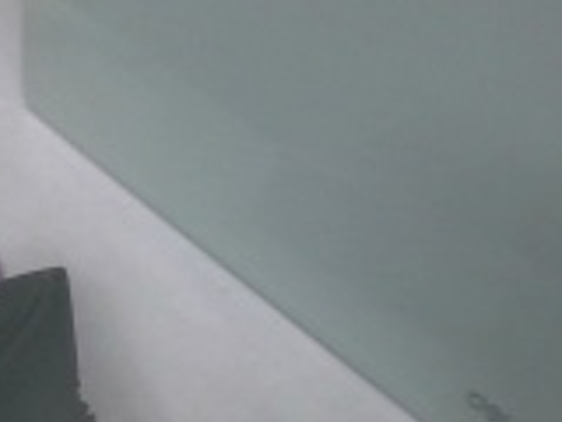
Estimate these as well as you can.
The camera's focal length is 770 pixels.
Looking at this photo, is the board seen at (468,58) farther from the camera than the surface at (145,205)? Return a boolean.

False

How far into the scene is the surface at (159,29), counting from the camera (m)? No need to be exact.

0.20

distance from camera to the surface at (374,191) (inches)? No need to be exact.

6

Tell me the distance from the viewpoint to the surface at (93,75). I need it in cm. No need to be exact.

22

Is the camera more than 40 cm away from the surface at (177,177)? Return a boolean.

False

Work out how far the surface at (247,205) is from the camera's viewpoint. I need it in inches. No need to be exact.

7

